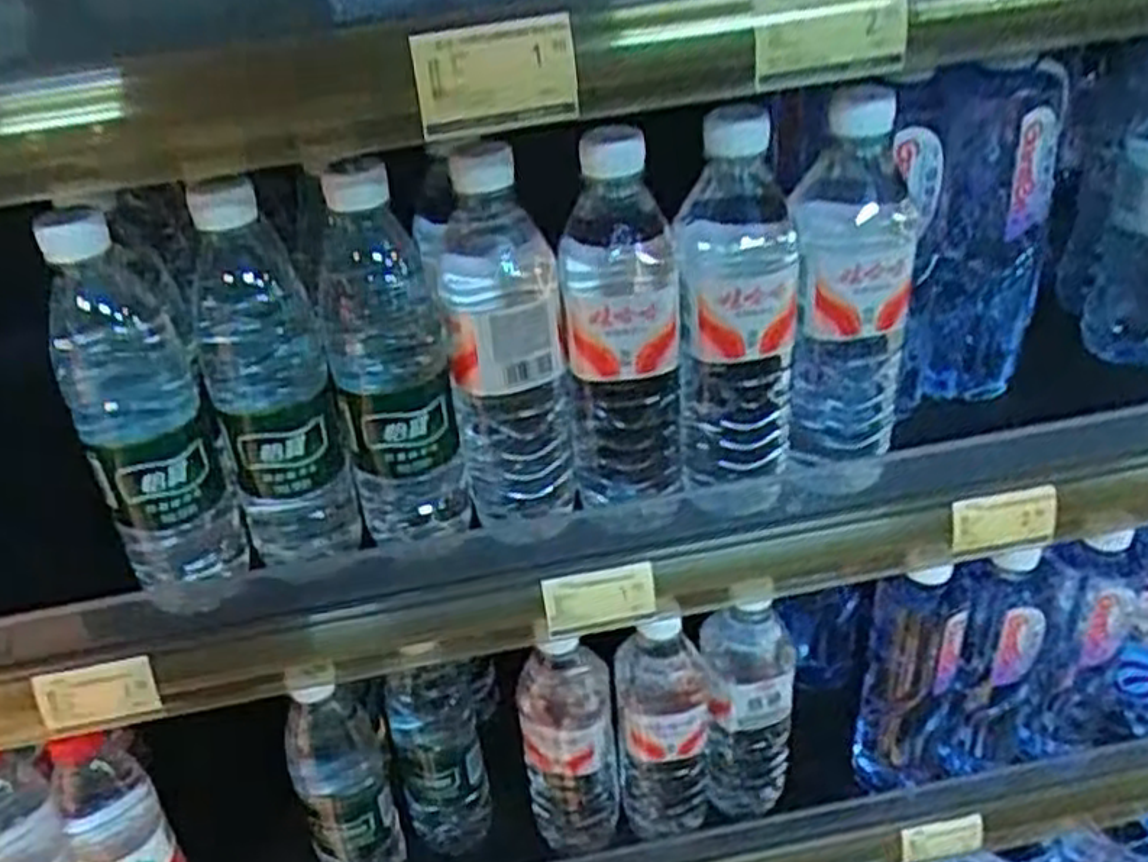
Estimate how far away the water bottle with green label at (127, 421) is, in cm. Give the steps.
Edges: (58, 208), (202, 582)
Physical size ≈ 21.6 cm
Size in the image = √((202 - 58)² + (582 - 208)²) = 401 px
Focal length ≈ 1000 px
Depth = focal length × physical size / size in the image = 1000 × 21.6 / 401 = 53.9 cm
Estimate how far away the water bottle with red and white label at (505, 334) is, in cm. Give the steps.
Edges: (476, 142), (534, 519)
Physical size ≈ 21.4 cm
Size in the image = √((534 - 476)² + (519 - 142)²) = 381 px
Depth = focal length × physical size / size in the image = 1000 × 21.4 / 381 = 56.2 cm
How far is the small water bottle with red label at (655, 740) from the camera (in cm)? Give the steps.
Edges: (656, 616), (671, 836)
Physical size ≈ 16.1 cm
Size in the image = √((671 - 656)² + (836 - 616)²) = 221 px
Depth = focal length × physical size / size in the image = 1000 × 16.1 / 221 = 72.9 cm
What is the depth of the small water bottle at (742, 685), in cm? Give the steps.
Edges: (745, 582), (758, 816)
Physical size ≈ 17.6 cm
Size in the image = √((758 - 745)² + (816 - 582)²) = 234 px
Depth = focal length × physical size / size in the image = 1000 × 17.6 / 234 = 75.2 cm
